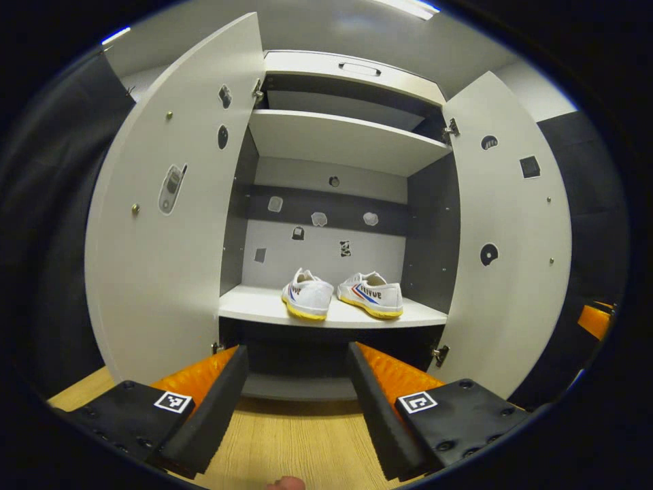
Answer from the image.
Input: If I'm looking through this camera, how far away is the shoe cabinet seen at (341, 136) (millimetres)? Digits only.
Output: 482
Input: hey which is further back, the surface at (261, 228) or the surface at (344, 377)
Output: surface at (261, 228)
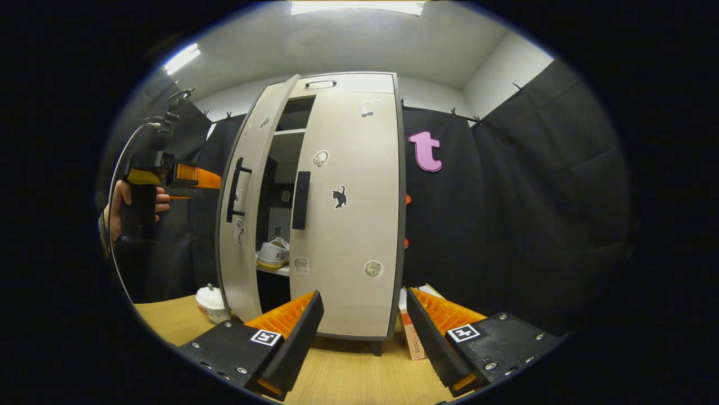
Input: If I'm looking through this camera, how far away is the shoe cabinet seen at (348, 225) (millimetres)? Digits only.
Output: 418
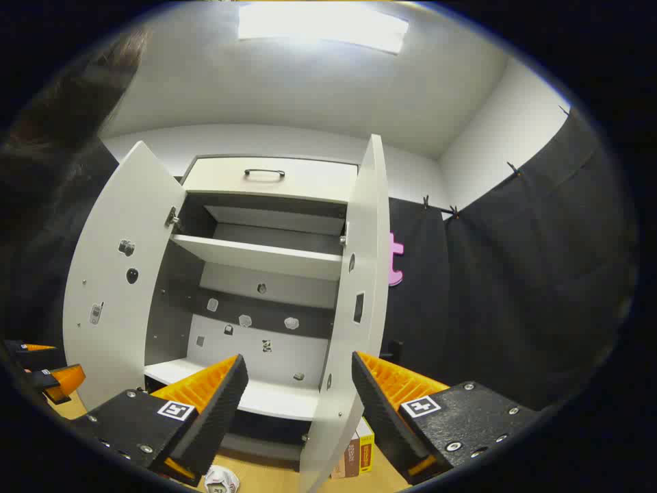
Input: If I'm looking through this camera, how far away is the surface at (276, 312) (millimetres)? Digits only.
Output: 711
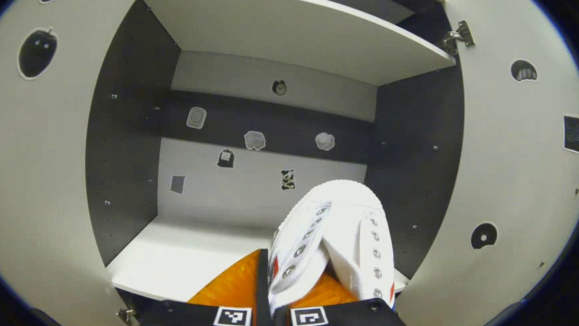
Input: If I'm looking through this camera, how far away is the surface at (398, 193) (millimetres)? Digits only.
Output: 391
